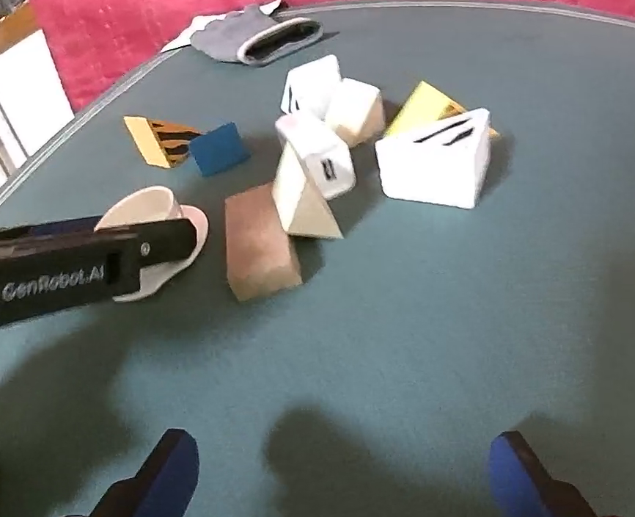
The blocks at pixel x=260, y=250 lie at roughly 18.5 cm from the camera.
The surface at x=292, y=414 lies at roughly 14.4 cm from the camera.
By my estimate, the surface at x=340, y=12 is 47.3 cm from the camera.
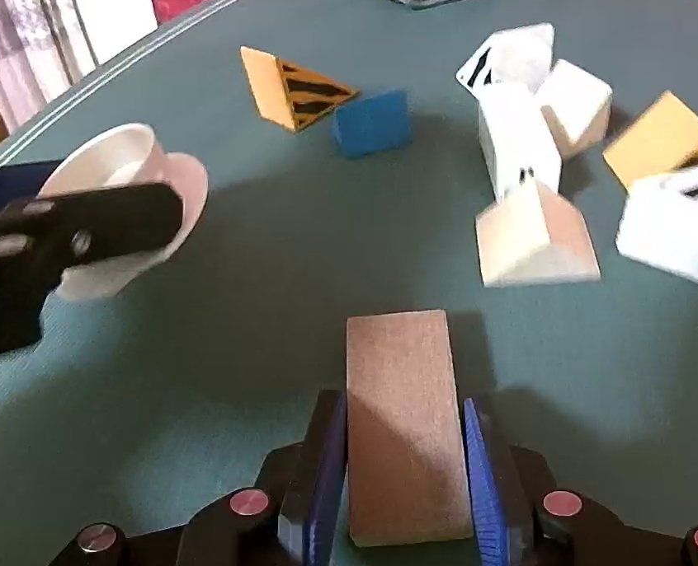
The surface at x=684, y=91 lies at roughly 21.1 cm from the camera.
The long brown wooden block at pixel x=401, y=366 lies at roughly 12.5 cm from the camera.
By my estimate, the surface at x=412, y=39 is 28.1 cm from the camera.
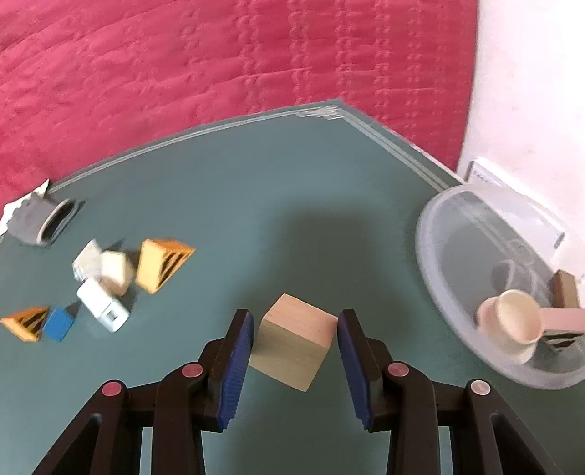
The wooden cube at pixel x=296, y=340 lies at roughly 10.7 cm from the camera.
The surface at x=323, y=109 lies at roughly 50.4 cm from the camera.
By my estimate, the surface at x=498, y=256 is 22.7 cm from the camera.
